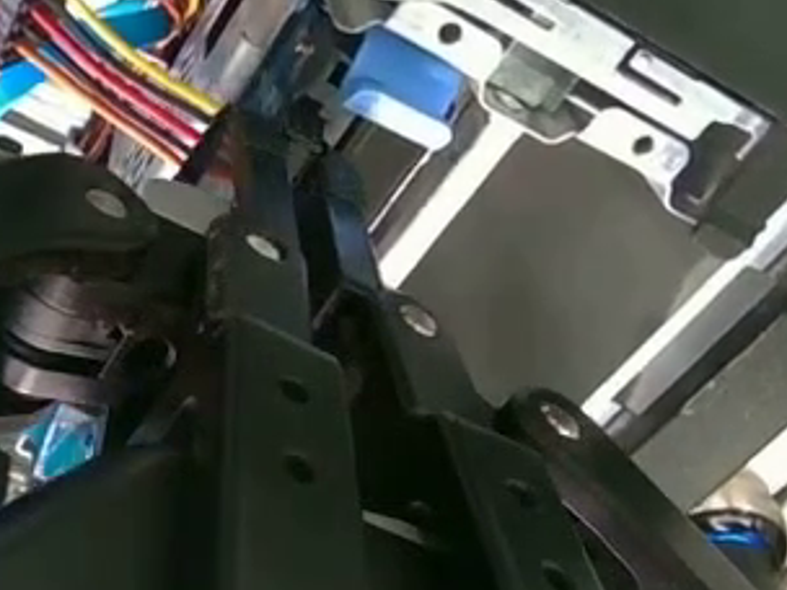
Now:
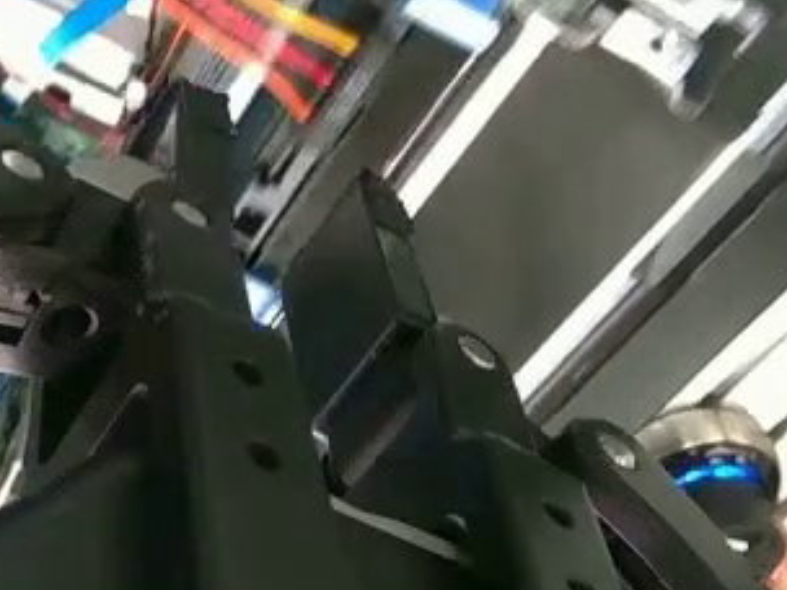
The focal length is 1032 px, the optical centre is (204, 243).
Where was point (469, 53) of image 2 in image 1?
[424, 150]
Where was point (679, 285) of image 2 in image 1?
[668, 415]
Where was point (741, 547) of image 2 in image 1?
out of view
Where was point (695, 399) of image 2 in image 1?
hidden
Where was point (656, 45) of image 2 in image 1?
[643, 144]
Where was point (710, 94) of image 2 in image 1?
[709, 197]
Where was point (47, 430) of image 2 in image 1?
out of view
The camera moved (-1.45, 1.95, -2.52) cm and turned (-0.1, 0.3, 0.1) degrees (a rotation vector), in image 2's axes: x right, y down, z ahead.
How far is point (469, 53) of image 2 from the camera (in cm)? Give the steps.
Match in image 1: (424, 150)
Lens distortion: small
Corrected for the turn = (424, 150) rotated by (0.1, -0.3, -0.1) degrees = (418, 148)
Disparity in y = 148 - 53 = 95 px
Pixels from centre = 148 - 243 = -95 px
Depth = (focal length * move down - pixels from centre * move ahead) / disparity = (1032 * 1.95 - (-95) * (-2.52)) / 95 = (2012.4 - 239.4) / 95 = 1773 / 95 = 18.7 cm
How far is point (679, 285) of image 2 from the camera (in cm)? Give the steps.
Match in image 1: (668, 415)
Lens distortion: small
Corrected for the turn = (668, 415) rotated by (0.1, -0.3, -0.1) degrees = (662, 412)
Disparity in y = 412 - 285 = 127 px
Pixels from centre = 412 - 243 = 169 px
Depth = (focal length * move down - pixels from centre * move ahead) / disparity = (1032 * 1.95 - 169 * (-2.52)) / 127 = (2012.4 - (-425.88)) / 127 = 2438.28 / 127 = 19.2 cm
